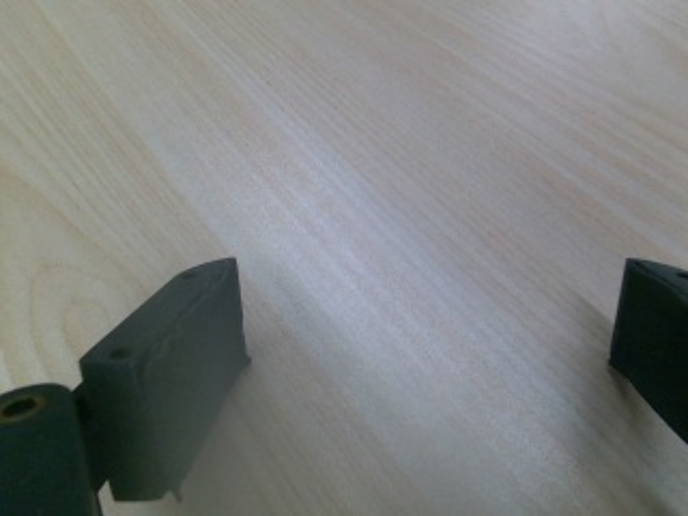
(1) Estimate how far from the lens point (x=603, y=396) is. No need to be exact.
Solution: Approx. 9 centimeters.
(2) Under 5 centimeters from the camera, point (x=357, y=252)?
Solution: No.
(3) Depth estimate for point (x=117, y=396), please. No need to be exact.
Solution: Approx. 6 centimeters.
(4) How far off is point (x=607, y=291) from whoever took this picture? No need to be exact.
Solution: Approx. 10 centimeters.
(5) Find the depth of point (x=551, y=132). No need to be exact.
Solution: Approx. 13 centimeters.
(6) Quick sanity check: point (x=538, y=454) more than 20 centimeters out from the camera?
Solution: No.
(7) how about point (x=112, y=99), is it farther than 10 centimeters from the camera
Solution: Yes.
